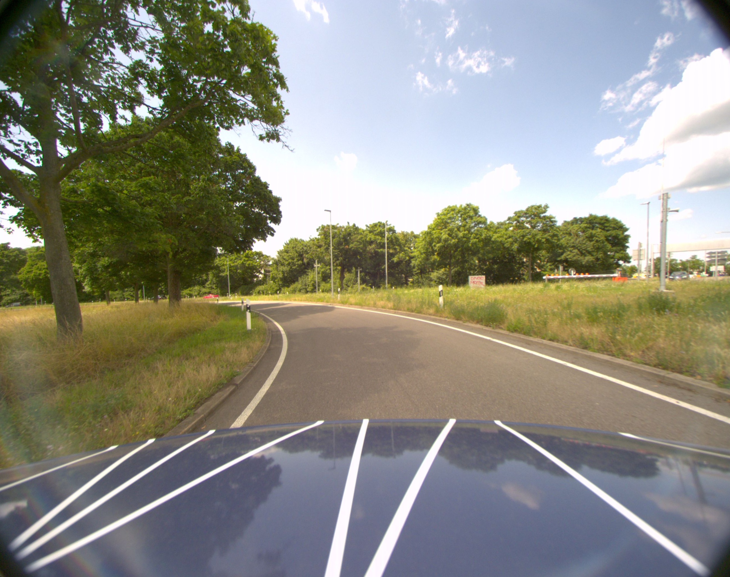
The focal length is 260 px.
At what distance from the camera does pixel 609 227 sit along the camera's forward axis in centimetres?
4531

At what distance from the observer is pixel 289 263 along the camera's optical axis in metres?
52.2

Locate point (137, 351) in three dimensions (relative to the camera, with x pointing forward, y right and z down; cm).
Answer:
(611, -545, 143)

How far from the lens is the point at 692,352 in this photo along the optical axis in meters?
4.05

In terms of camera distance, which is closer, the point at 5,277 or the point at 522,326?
the point at 522,326

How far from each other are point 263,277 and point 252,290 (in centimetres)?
831

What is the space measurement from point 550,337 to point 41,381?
9442mm

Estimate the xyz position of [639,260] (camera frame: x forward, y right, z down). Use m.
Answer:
(37.79, 40.19, -4.55)

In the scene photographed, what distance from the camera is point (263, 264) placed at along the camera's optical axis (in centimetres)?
6093

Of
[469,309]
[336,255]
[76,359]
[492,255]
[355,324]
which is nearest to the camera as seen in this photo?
[76,359]

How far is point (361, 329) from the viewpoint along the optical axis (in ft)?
32.0

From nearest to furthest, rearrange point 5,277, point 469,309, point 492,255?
point 469,309
point 492,255
point 5,277

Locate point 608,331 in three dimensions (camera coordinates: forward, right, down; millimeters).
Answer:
(5503, 5204, 851)

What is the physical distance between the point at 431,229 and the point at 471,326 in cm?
3197

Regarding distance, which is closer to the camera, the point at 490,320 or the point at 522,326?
the point at 522,326

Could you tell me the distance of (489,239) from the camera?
34209 mm

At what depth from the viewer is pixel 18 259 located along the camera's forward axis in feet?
184

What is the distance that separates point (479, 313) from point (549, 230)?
34.7m

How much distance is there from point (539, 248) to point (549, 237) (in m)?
3.05

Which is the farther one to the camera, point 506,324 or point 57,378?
point 506,324

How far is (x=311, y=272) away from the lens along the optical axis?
173ft

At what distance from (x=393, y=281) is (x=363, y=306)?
2576cm

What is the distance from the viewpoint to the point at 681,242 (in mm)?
48334
